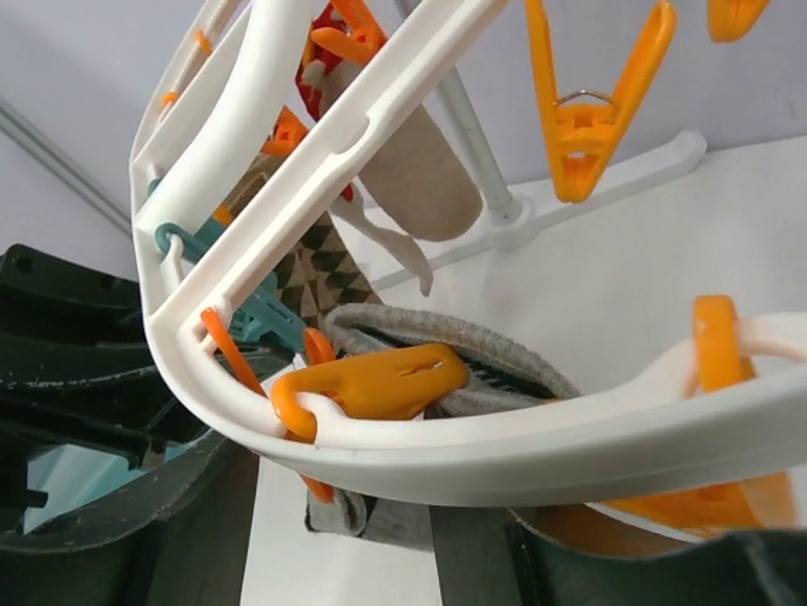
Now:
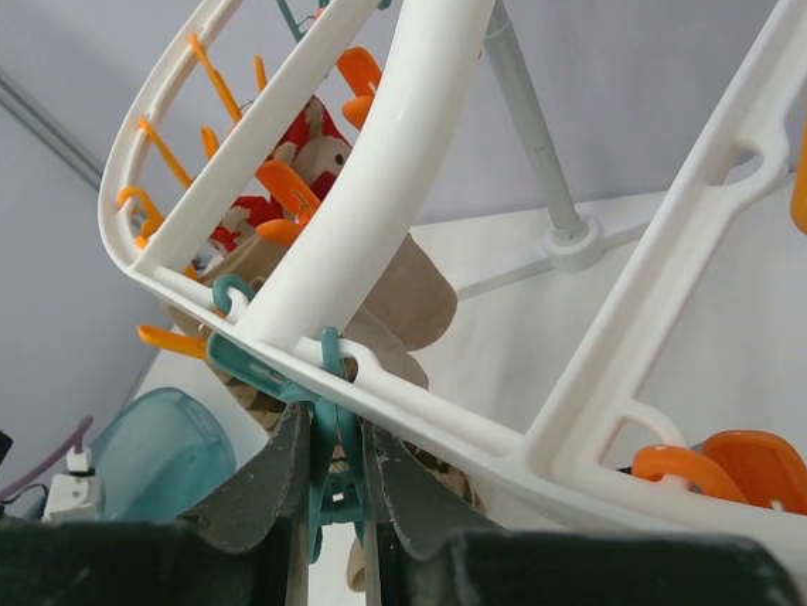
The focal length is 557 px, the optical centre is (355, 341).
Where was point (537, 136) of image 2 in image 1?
[463, 119]
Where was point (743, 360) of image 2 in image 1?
[654, 332]
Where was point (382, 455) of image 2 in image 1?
on the gripper
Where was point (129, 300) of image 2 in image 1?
hidden
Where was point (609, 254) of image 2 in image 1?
[542, 233]
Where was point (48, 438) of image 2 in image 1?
hidden
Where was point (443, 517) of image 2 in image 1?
on the gripper
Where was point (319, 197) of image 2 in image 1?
hidden
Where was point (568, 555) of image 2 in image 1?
on the gripper
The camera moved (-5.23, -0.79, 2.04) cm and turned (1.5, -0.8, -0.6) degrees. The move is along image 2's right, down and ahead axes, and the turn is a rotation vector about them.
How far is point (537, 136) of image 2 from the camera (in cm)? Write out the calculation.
In image 1: (463, 119)
Lens distortion: small
With the camera's turn undone = (463, 119) rotated by (-1.5, 0.8, 0.6) degrees = (472, 136)
Disparity in x = 472 − 537 = -65 px
Pixels from centre = 472 − 355 = 117 px
Depth = (focal length × move right − pixels from centre × move ahead) ÷ disparity = (557 × (-5.23) − 117 × 2.04) ÷ (-65) = (-2913.11 − 238.68) ÷ (-65) = -3151.79 ÷ (-65) = 48.5 cm
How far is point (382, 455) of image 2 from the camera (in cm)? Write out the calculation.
In image 1: it moves with the camera, so can't triangulate
Estimated depth ≈ 10.7 cm
